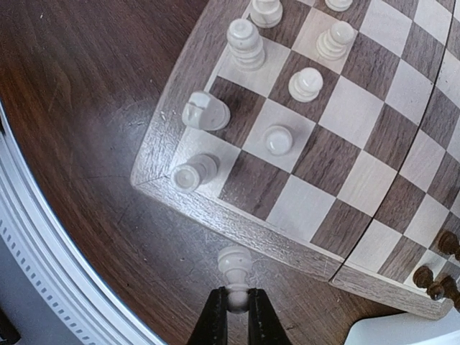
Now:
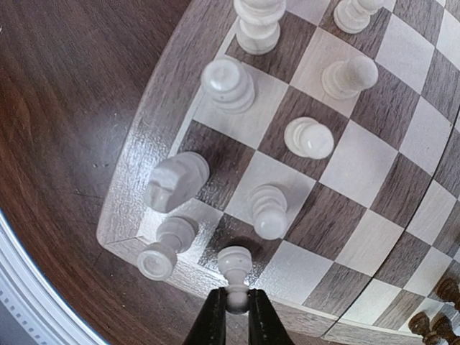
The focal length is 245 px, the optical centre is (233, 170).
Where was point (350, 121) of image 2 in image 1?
[340, 76]
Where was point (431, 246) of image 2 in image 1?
[426, 193]
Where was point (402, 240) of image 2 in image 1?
[396, 182]
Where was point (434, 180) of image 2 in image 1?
[421, 130]
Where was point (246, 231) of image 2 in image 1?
[259, 166]
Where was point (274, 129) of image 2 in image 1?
[280, 82]
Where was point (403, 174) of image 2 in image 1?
[391, 121]
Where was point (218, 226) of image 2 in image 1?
[237, 162]
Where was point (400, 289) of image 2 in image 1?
[401, 235]
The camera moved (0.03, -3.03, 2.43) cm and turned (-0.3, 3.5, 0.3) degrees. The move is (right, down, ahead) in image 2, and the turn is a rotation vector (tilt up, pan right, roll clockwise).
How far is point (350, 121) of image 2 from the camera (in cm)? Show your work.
Match in image 1: (340, 76)
Lens distortion: too large to triangulate
Estimated depth ≈ 9.4 cm
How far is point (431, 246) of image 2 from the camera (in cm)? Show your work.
Match in image 1: (426, 193)
Lens distortion: too large to triangulate
Estimated depth ≈ 10.3 cm
